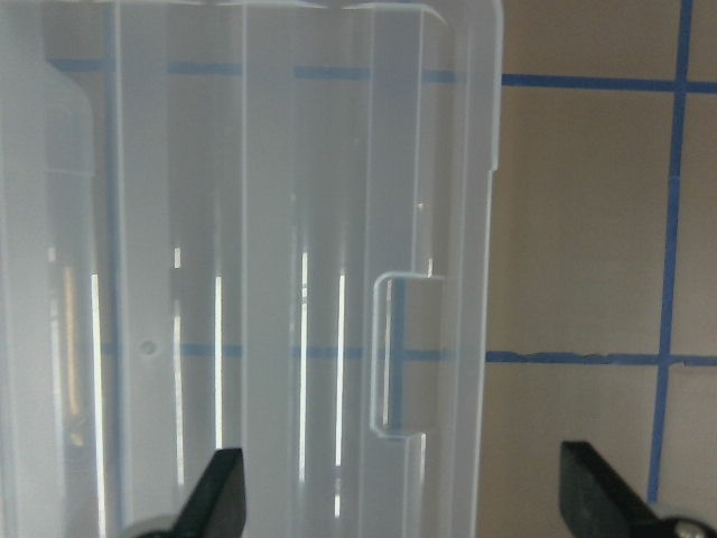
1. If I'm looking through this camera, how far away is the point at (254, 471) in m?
0.471
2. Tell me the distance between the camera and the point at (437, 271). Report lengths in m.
0.454
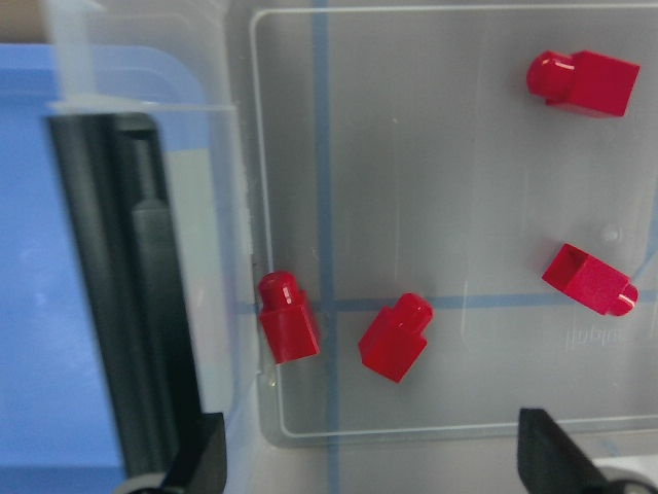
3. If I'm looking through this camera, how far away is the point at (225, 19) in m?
0.301
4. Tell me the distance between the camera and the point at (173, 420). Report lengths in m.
0.181
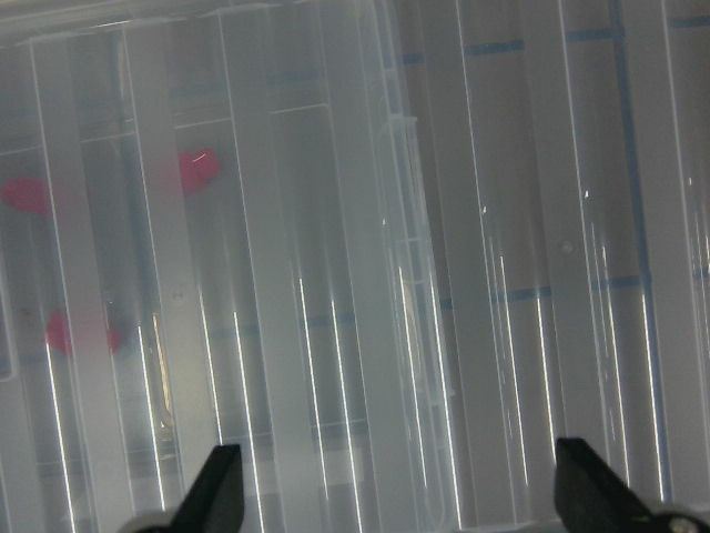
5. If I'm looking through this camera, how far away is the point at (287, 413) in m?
0.507
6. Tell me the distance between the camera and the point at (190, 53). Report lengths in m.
0.492
